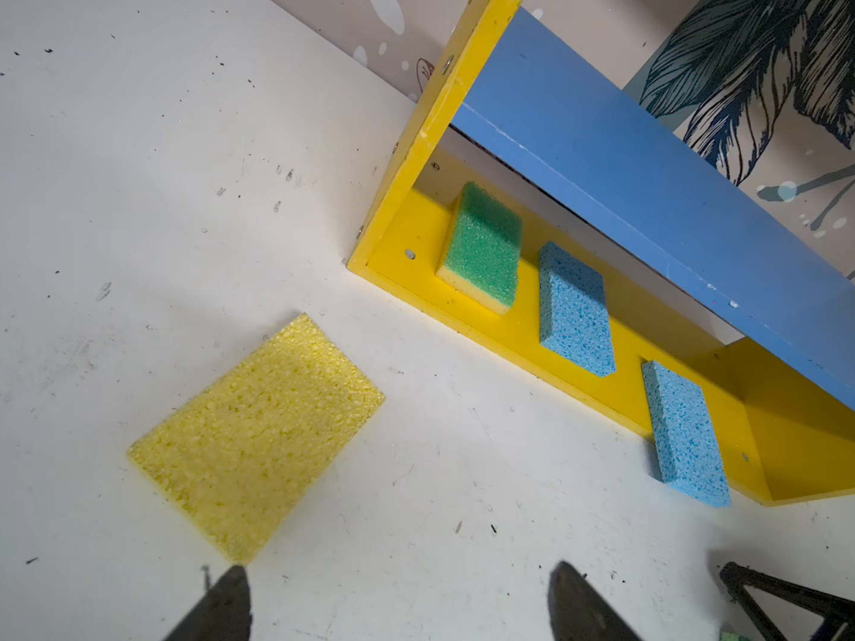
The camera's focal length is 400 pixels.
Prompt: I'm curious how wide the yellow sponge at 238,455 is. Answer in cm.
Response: That'd be about 7.2 centimeters.

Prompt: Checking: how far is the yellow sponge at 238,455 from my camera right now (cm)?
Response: Roughly 20.8 centimeters from the viewpoint.

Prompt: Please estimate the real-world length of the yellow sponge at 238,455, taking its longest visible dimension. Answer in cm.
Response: About 11.7 centimeters, I think.

